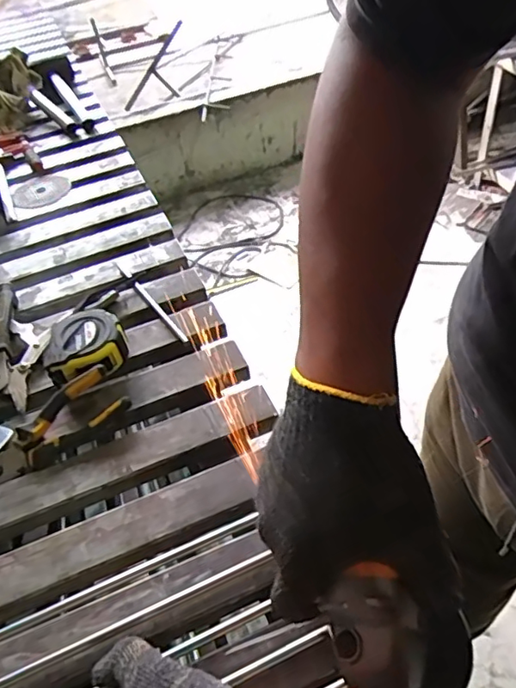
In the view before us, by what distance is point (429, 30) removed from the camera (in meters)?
0.296

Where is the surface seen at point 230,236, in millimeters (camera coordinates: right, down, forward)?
(-114, -434, 2249)

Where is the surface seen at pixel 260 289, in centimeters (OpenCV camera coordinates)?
(0.7, -19.6, 199.1)

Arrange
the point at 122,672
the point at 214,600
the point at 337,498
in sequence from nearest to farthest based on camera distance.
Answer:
the point at 337,498
the point at 122,672
the point at 214,600

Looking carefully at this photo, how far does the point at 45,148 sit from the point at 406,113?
892 millimetres

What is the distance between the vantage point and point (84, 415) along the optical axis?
0.592 metres

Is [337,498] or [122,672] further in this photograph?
[122,672]

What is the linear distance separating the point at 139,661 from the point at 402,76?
0.407 metres

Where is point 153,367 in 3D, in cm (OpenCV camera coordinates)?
(-12.3, 2.8, 65.0)

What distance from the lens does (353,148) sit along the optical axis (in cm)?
33.0

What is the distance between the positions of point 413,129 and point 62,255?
602 mm

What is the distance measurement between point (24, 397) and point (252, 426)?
0.262 meters

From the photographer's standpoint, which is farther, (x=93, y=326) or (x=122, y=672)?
(x=93, y=326)

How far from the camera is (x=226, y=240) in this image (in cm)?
224.3

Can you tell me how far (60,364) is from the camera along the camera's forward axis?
0.593 meters

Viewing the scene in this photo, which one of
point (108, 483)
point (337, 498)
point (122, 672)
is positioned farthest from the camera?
point (108, 483)

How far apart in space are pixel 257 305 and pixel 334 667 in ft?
5.177

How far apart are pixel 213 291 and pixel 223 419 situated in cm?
148.5

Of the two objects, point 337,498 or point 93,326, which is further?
point 93,326

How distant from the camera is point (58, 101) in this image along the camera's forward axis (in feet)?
3.855

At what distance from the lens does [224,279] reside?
81.48 inches

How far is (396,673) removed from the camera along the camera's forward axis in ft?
1.129

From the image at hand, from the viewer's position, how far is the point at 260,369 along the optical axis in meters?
1.778
